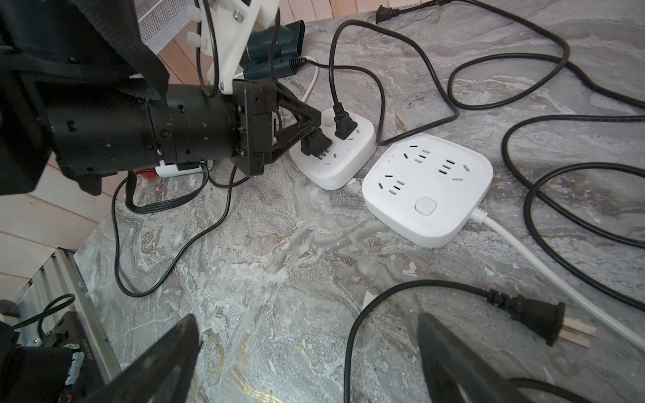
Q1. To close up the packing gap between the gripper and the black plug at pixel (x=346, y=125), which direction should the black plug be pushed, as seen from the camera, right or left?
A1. Left

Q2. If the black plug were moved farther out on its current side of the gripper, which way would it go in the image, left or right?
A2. Right

